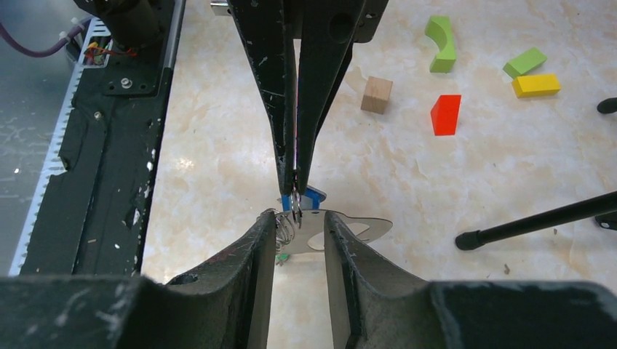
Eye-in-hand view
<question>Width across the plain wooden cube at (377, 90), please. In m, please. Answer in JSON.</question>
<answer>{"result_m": 0.030}</answer>
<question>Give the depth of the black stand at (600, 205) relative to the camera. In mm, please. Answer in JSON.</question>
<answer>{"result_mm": 226}</answer>
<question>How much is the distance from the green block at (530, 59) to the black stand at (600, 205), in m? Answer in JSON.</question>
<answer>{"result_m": 0.267}</answer>
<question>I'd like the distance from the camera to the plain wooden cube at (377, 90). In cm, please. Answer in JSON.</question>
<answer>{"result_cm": 37.3}</answer>
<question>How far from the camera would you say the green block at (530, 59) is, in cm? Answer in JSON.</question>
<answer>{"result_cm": 41.1}</answer>
